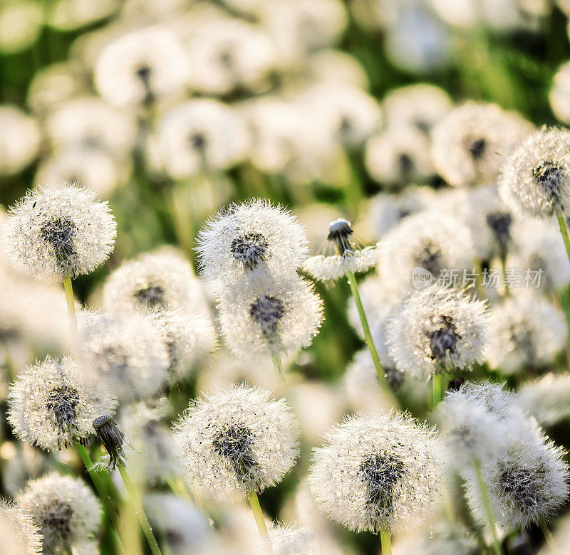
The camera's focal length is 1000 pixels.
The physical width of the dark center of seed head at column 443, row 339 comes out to 0.01 m.
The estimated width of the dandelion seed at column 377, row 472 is 0.04 m.
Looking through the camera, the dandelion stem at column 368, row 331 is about 0.38 m away.
